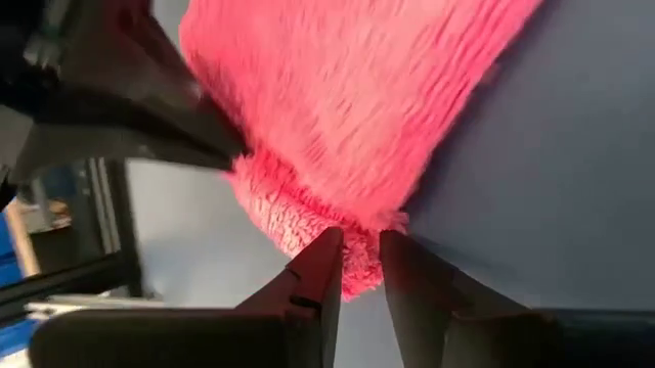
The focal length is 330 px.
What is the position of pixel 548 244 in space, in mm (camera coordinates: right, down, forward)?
(53, 14, 80)

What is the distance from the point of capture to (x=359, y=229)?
0.390ft

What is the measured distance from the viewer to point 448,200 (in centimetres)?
9.7

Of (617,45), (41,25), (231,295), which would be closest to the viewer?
(617,45)

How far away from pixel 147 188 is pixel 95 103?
7.70 inches

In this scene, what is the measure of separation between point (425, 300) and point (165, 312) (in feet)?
0.192

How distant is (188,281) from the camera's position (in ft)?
0.909

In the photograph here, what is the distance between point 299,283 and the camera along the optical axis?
0.068m

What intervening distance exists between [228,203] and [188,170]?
51 millimetres

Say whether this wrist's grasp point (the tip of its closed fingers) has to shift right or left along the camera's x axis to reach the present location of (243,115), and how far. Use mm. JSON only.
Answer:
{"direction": "left", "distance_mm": 49}

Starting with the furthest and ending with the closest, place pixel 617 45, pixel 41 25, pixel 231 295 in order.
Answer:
pixel 231 295
pixel 41 25
pixel 617 45

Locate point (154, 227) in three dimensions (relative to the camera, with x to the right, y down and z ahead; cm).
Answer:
(-16.6, 4.0, 31.1)

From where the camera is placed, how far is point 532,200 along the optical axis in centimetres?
8.0

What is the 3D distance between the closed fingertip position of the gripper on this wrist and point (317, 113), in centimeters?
4.8

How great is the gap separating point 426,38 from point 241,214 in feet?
0.448

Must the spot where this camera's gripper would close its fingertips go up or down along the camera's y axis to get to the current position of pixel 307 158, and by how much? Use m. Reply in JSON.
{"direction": "up", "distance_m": 0.029}

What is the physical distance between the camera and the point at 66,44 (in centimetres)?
10.9

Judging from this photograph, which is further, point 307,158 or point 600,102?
point 307,158

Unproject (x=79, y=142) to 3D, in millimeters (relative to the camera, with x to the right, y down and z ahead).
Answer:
(-96, -17, 126)

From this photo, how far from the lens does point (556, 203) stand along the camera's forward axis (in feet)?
0.252

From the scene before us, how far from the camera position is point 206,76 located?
0.150 m

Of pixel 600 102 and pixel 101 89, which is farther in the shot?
pixel 101 89

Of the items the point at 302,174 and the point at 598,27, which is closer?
the point at 598,27

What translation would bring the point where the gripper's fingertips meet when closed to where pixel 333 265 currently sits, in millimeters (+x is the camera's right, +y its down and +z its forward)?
(-10, 2, -25)

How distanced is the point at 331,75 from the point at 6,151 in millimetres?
122

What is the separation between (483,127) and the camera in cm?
8.5
